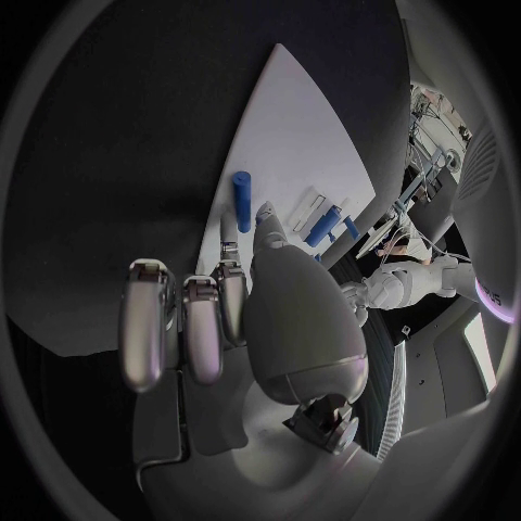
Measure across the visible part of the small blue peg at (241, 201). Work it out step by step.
Real size ≈ 4.8 cm
Opposite edges: (241, 172), (241, 232)
Size in the image = 232 - 172 = 60 px
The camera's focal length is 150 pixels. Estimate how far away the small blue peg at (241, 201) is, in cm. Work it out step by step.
Depth = focal length * real size / size in the image = 150 * 4.8 / 60 = 12.0 cm
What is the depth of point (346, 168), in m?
0.17
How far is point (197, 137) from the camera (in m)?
0.08
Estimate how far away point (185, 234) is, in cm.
13.2
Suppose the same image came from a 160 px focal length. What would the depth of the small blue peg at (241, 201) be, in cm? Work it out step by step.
Depth = focal length * real size / size in the image = 160 * 4.8 / 60 = 12.8 cm
